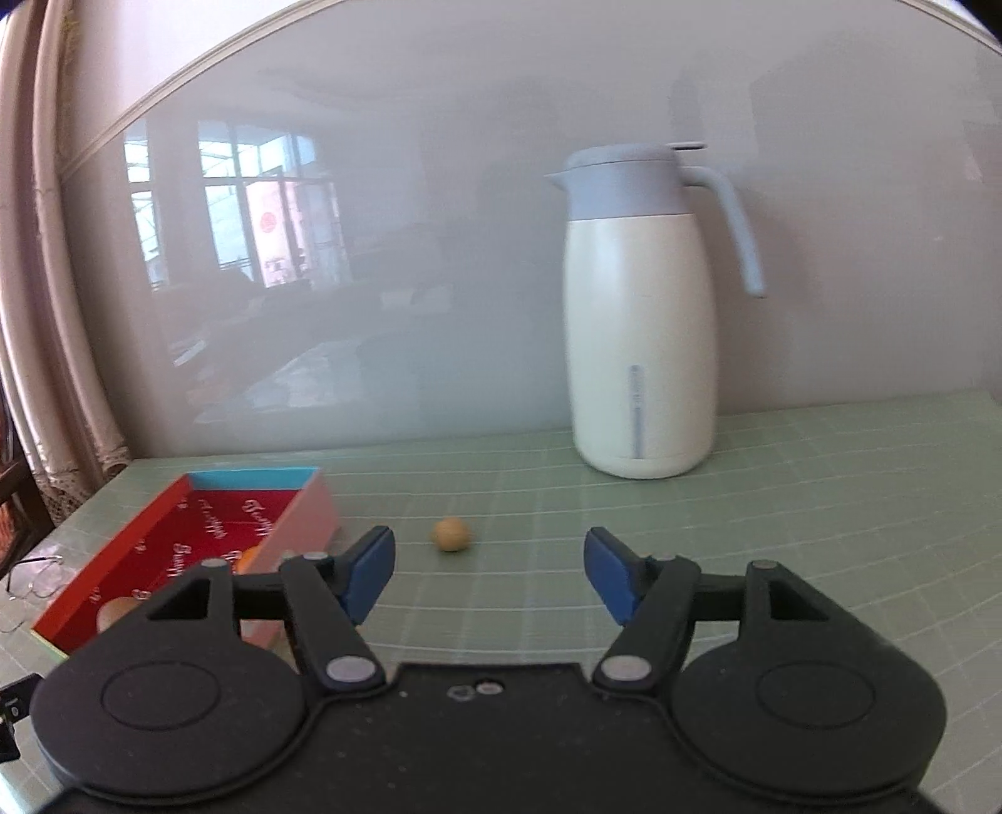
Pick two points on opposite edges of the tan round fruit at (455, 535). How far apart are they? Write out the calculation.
True span ≈ 3.1 cm
Edges: (430, 535), (473, 535)
Span in pixels = 473 - 430 = 43 px
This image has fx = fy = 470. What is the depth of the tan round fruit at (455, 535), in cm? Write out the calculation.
Depth = focal length × true span / span in pixels = 470 × 3.1 / 43 = 33.9 cm
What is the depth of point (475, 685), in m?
0.055
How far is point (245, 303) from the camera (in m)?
0.513
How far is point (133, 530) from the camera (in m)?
0.308
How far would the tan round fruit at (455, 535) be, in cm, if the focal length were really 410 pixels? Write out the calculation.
Depth = focal length × true span / span in pixels = 410 × 3.1 / 43 = 29.6 cm
